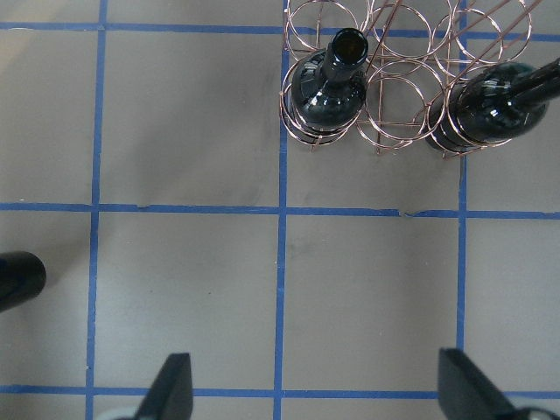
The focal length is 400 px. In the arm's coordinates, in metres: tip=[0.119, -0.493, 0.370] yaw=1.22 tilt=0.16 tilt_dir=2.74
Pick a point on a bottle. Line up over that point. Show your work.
Bottle: pixel (499, 105)
Spot straight below the gripper: (290, 273)
Offset right in the image ≈ 0.184 m
Offset up in the image ≈ 0.161 m
Image right, in the arm's axes = (cos(yaw), sin(yaw)) = (cos(1.22), sin(1.22)) = (0.344, 0.939)
Image up, in the arm's axes = (-sin(yaw), cos(yaw)) = (-0.939, 0.344)
Move = offset right * image right + offset up * image up = 0.184 * (0.344, 0.939) + 0.161 * (-0.939, 0.344) = (-0.088, 0.228) m
New position = tip + move = (0.119, -0.493) + (-0.088, 0.228) = (0.031, -0.265) m
Length of the move = sqrt((-0.088)^2 + 0.228^2) = 0.244 m
Lined up before moving (within 0.02 m)? 0.244 >= 0.02, so no
